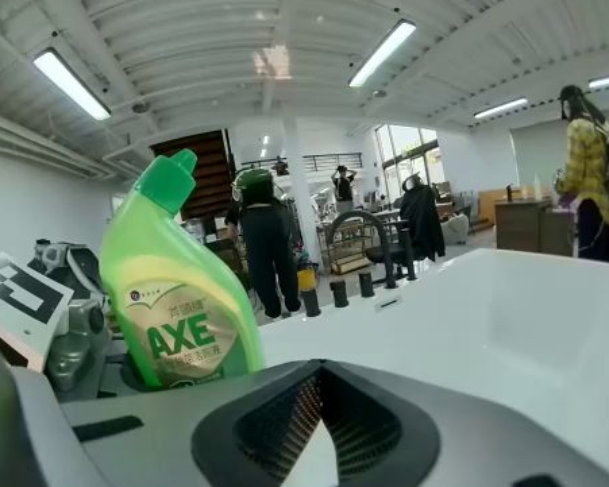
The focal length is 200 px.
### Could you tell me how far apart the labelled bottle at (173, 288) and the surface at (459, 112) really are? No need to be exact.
About 5.1 meters.

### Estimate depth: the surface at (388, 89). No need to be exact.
About 2.7 meters.

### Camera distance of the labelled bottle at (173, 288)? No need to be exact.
About 0.1 meters.

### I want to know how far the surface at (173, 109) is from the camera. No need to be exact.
About 2.5 meters.

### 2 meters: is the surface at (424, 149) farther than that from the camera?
Yes.

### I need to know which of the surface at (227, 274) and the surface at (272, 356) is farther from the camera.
The surface at (272, 356).

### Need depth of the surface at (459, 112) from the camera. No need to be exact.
About 3.1 meters.

